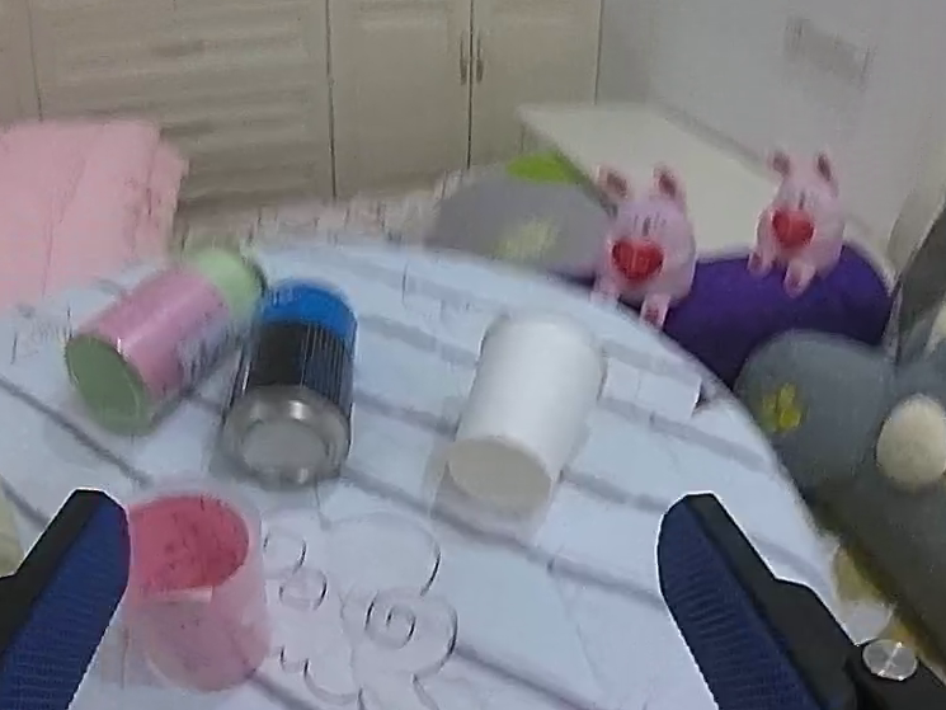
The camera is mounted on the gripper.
> Suppose a caption reads 'the pink-labelled jar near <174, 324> appears on the right side of the white paper cup near <541, 370>'. Is the caption in error?
yes
> Which of the pink-labelled jar or the white paper cup near <541, 370> would come nearer the other if slid leftward in the camera's view?
the white paper cup
> If you counted objects on each side of the photo's vertical midline, which side's count, right or left, would include the pink cup near <196, 611>?
left
> Applying a synthetic depth-of-field filter focused right near the lens, which would lose more detail, the white paper cup near <541, 370> or the pink cup near <196, 611>?
the white paper cup
> Should the photographer's focus distance for the pink cup near <196, 611> be set farther or nearer compared with that for the white paper cup near <541, 370>?
nearer
